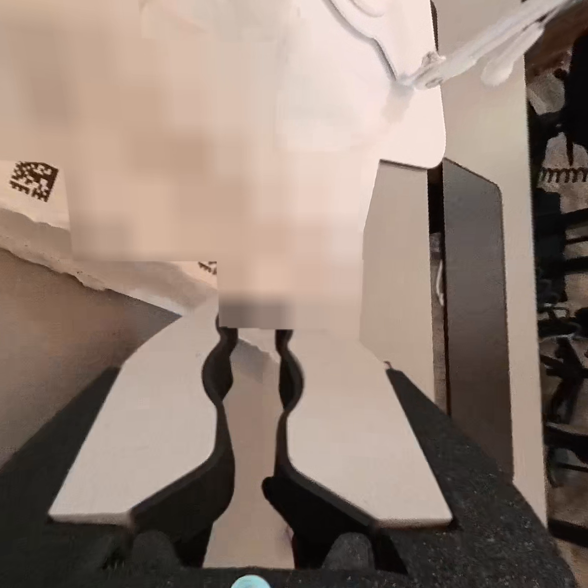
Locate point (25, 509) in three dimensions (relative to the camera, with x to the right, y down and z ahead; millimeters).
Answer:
(-44, 35, 56)

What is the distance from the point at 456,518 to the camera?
0.06 m

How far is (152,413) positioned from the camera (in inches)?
2.99

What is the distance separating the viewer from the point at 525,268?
0.39 m

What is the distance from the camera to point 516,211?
39.1 centimetres

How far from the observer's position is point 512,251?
37.5cm

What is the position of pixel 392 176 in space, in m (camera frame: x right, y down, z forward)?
(0.061, -0.073, 0.268)

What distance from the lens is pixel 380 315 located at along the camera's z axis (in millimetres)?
243

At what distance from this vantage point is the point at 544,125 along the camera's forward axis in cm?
187.4

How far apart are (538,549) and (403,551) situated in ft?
0.07

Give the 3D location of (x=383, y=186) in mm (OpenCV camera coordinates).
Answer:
(54, -65, 261)

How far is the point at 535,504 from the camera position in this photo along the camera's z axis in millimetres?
352

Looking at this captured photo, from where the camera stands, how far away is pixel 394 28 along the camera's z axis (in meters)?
0.28
